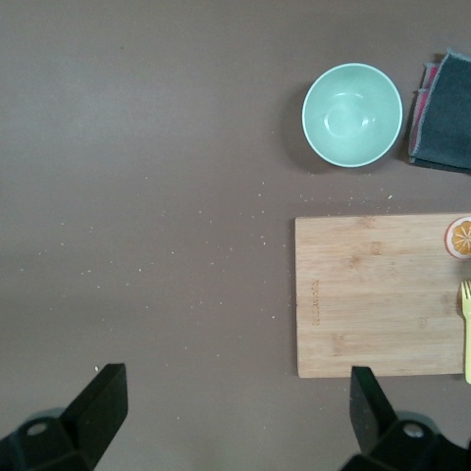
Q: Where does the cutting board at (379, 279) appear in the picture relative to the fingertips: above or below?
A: above
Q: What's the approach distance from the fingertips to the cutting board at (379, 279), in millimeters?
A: 361mm
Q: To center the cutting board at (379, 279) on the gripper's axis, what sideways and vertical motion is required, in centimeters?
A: right by 17.0cm and down by 4.1cm
